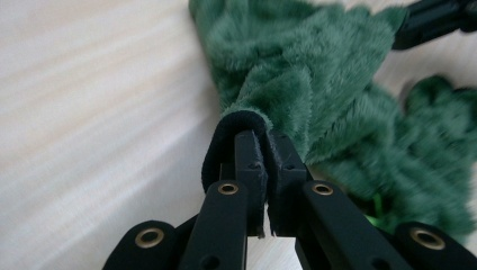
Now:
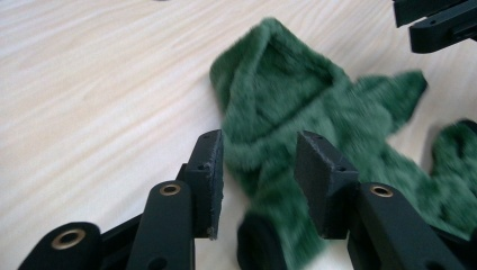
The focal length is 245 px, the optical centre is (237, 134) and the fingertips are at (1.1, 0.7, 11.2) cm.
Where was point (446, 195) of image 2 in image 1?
[416, 134]
